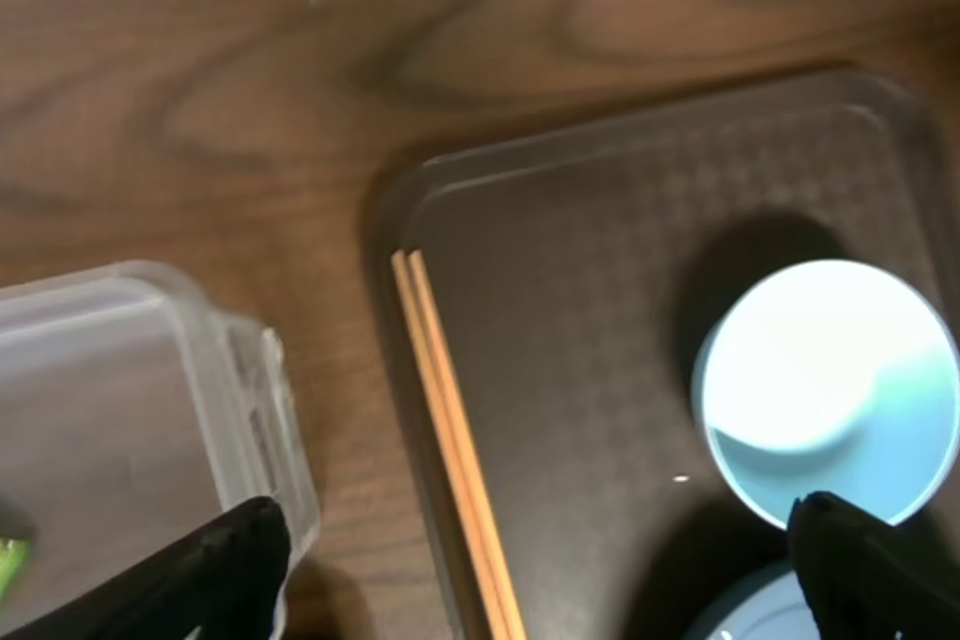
left or right from the jaws to the light-blue cup near x=831, y=390:
right
the light-blue cup near x=831, y=390 approach depth from fingertips:
18 centimetres
